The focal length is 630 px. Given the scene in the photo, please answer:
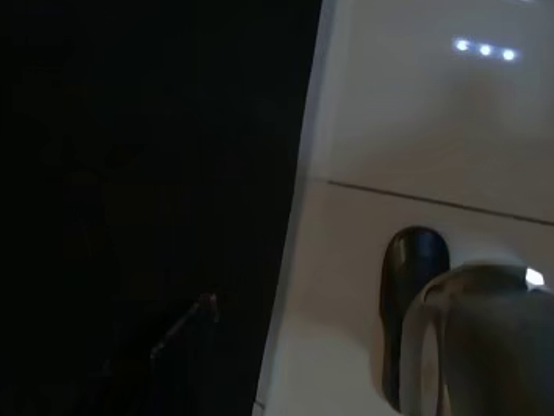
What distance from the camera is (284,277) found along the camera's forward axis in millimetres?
577

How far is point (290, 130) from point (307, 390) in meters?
0.242

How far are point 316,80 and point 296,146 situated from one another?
0.198ft

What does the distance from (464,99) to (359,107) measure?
0.096 metres

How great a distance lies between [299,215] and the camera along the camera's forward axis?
0.573m

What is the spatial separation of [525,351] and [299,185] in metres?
0.398

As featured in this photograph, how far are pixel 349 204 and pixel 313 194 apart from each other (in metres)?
0.034

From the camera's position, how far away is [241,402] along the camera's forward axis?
0.586 metres

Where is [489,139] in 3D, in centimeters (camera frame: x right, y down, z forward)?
(19.4, -6.3, 56.2)

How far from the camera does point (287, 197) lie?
572mm

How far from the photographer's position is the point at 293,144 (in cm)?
56.9

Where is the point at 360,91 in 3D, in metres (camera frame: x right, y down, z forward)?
(0.076, -0.104, 0.565)

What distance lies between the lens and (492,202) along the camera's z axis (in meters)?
0.564

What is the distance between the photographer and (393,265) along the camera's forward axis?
558 millimetres

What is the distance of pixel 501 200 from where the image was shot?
0.563 metres

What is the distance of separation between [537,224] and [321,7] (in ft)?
0.908

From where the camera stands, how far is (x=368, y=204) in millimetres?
571

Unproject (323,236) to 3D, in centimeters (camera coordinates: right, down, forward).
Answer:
(4.3, 2.7, 57.4)
